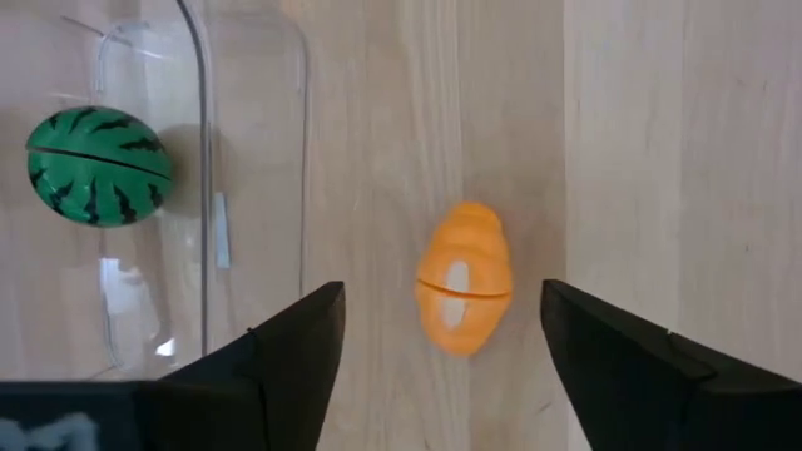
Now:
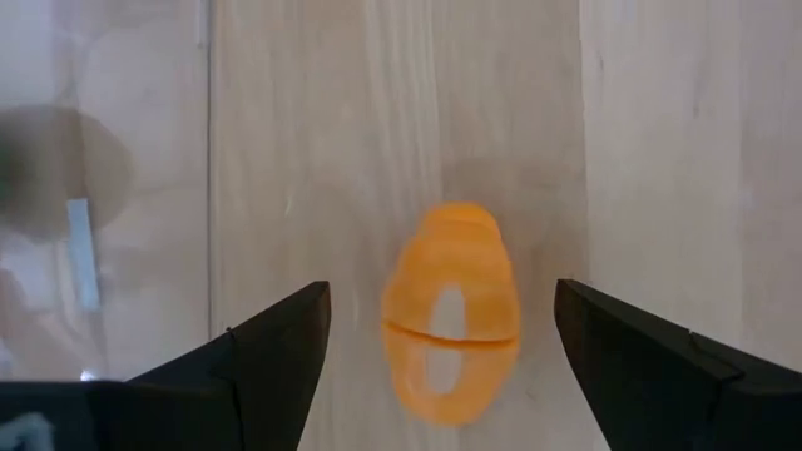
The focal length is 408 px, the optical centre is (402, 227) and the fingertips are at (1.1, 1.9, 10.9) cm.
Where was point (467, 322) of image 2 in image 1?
[470, 281]
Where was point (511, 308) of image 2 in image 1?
[505, 274]
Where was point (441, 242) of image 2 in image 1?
[458, 229]
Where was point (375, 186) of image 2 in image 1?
[416, 190]
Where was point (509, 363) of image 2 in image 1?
[502, 311]
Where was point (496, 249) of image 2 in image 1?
[496, 235]
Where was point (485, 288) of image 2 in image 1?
[486, 260]
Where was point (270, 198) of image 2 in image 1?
[343, 198]
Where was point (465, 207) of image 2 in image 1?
[477, 206]
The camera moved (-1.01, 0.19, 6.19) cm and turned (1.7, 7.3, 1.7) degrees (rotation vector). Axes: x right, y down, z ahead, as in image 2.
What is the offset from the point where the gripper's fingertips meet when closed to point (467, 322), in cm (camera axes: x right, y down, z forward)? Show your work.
Same point in image 1: (470, 281)
Lens distortion: small
Corrected for the turn = (470, 281) rotated by (-1.7, -7.3, -1.7) degrees = (419, 291)
Shift in x = 419 - 467 = -48 px
Pixels from centre = 419 - 402 = 17 px
Depth = (focal length × move right - pixels from centre × move ahead) / shift = (408 × (-1.01) - 17 × 6.19) / (-48) = (-412.08 - 105.23) / (-48) = -517.31 / (-48) = 10.8 cm
Right of the camera = (x - centre x) × depth / focal length = (467 - 402) × 10.8 / 408 = 1.7 cm
Down from the camera = (y - centre y) × depth / focal length = (322 - 227) × 10.8 / 408 = 2.5 cm
From the fingertips = (right, down, depth) - fingertips = (1.7, 2.5, 10.8) - (1.1, 1.9, 10.9) = (0.6, 0.6, -0.1) cm
Between the fingers? yes
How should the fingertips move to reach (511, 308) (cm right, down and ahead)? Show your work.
Same point in image 1: (505, 274)
Lens distortion: small
Corrected for the turn = (505, 274) rotated by (-1.7, -7.3, -1.7) degrees = (453, 283)
Shift in x = 453 - 511 = -58 px
Pixels from centre = 453 - 402 = 51 px
Depth = (focal length × move right - pixels from centre × move ahead) / shift = (408 × (-1.01) - 51 × 6.19) / (-58) = (-412.08 - 315.69) / (-58) = -727.77 / (-58) = 12.5 cm
Right of the camera = (x - centre x) × depth / focal length = (511 - 402) × 12.5 / 408 = 3.3 cm
Down from the camera = (y - centre y) × depth / focal length = (308 - 227) × 12.5 / 408 = 2.5 cm
From the fingertips = (right, down, depth) - fingertips = (3.3, 2.5, 12.5) - (1.1, 1.9, 10.9) = (2.2, 0.6, 1.6) cm
Between the fingers? maybe
